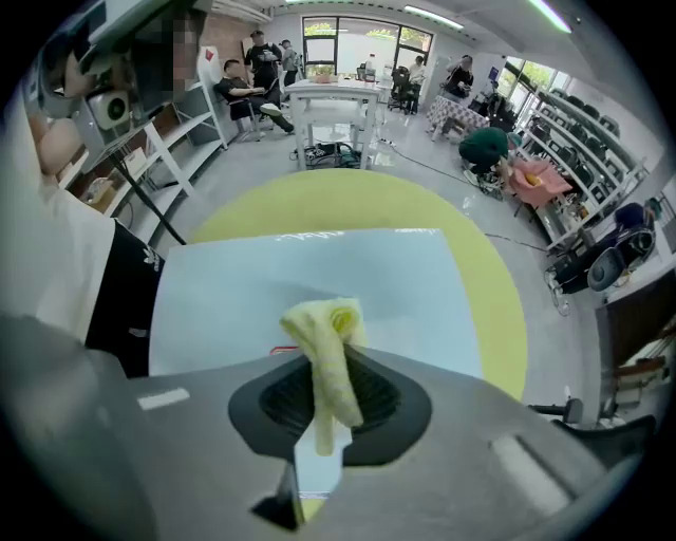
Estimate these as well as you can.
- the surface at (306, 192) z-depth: 25.8 centimetres
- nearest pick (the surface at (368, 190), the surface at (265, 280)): the surface at (265, 280)
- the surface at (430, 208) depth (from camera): 25.4 centimetres
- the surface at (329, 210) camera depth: 24.1 centimetres
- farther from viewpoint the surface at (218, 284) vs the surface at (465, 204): the surface at (465, 204)
